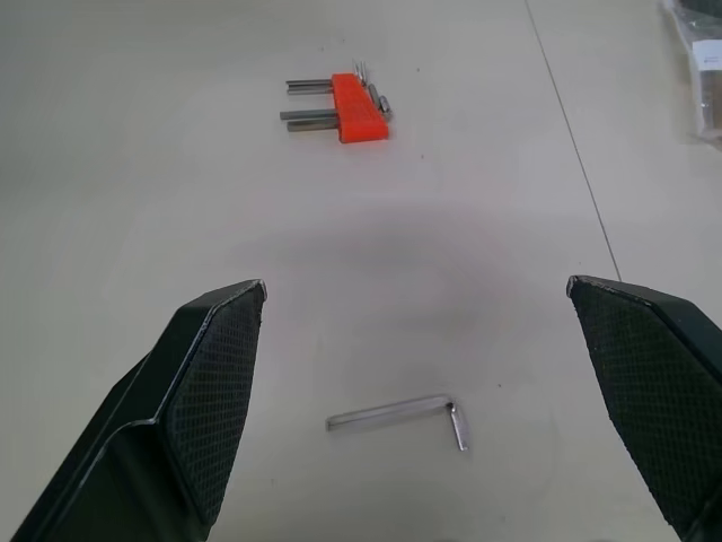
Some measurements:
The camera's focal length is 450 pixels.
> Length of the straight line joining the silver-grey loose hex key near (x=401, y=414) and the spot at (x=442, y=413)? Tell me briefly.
roughly 2cm
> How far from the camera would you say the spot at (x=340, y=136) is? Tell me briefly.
That's 26cm.
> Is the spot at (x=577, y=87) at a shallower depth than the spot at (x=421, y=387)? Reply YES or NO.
NO
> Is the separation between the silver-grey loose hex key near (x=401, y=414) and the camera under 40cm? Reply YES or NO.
YES
